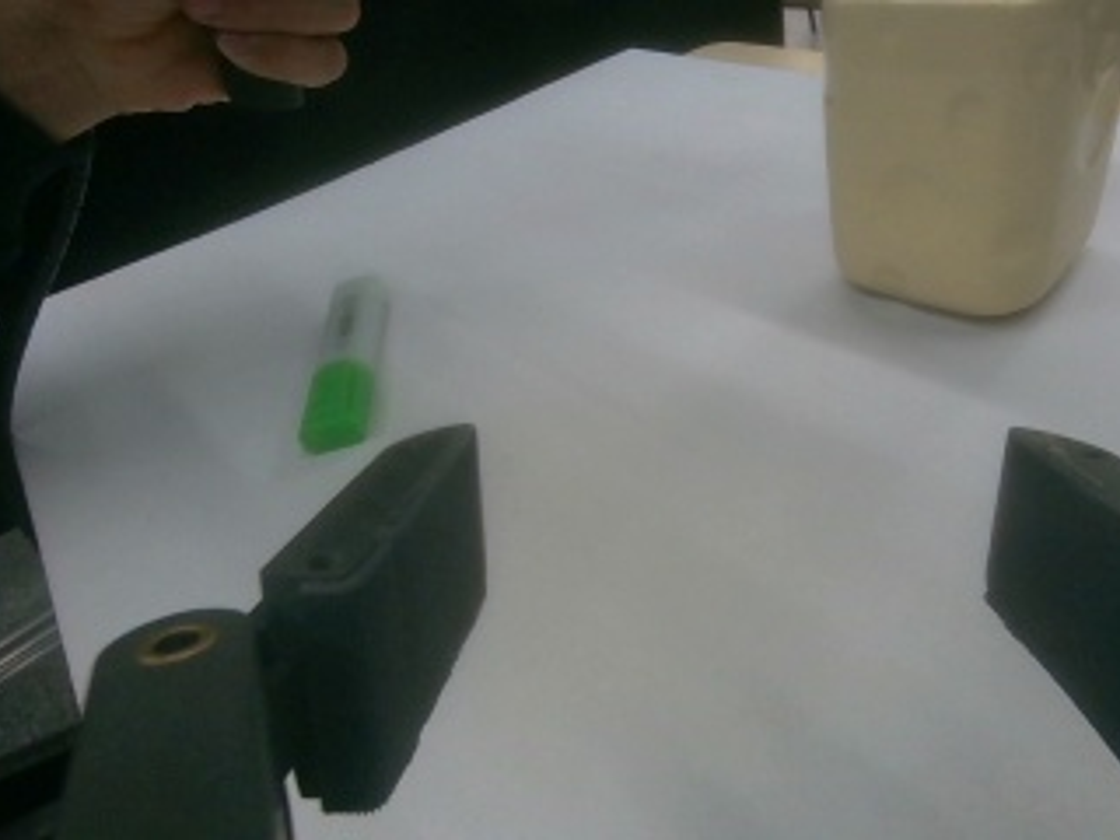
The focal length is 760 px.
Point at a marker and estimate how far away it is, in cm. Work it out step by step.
Location: (341, 386)
Edge pixels: (321, 361), (376, 372)
Size in pixels = √((376 − 321)² + (372 − 361)²) = 56 px
True size ≈ 2.4 cm
Depth = focal length × true size / size in pixels = 760 × 2.4 / 56 = 32.6 cm
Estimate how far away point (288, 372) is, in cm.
33.8
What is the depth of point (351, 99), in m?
0.55
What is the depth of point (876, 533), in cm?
21.8
